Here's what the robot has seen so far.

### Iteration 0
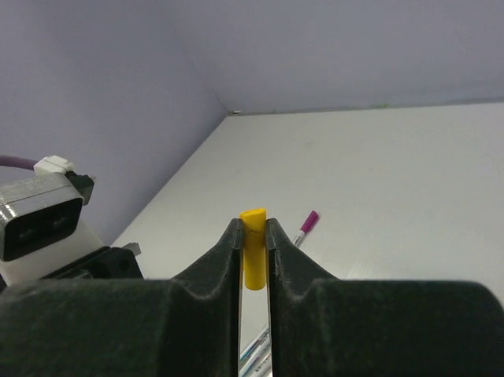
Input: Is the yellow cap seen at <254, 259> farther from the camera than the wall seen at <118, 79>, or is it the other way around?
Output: That's the wall.

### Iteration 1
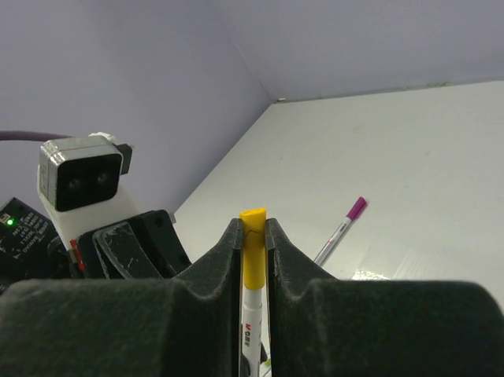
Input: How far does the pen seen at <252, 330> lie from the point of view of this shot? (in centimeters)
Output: 16.3 centimetres from the camera.

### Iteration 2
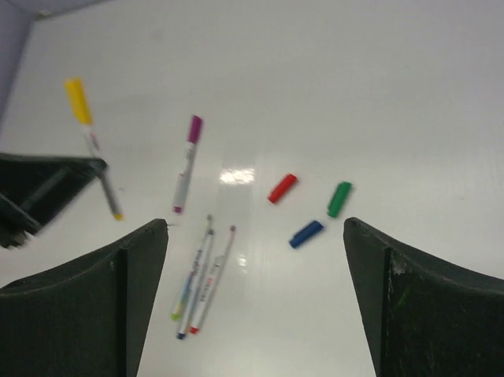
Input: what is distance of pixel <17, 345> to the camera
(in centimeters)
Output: Around 6.0 centimetres.

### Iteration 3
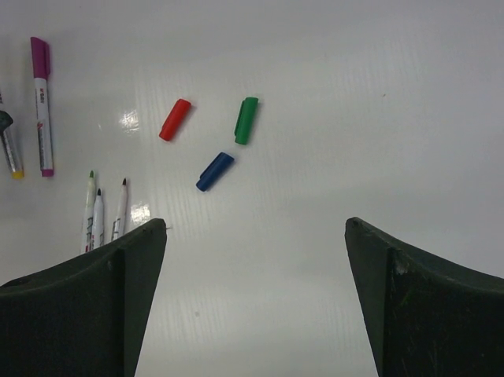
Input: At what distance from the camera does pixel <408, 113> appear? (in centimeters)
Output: Roughly 25.5 centimetres from the viewpoint.
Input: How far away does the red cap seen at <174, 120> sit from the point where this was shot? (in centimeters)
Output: Estimated at 28.3 centimetres.
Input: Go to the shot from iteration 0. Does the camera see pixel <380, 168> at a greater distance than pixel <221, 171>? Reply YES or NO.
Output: NO.
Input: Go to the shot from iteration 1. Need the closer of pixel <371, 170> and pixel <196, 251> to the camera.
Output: Closer: pixel <371, 170>
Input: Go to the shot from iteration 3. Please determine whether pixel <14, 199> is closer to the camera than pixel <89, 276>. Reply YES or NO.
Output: NO.
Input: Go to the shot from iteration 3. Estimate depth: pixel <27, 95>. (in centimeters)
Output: 32.0 centimetres.
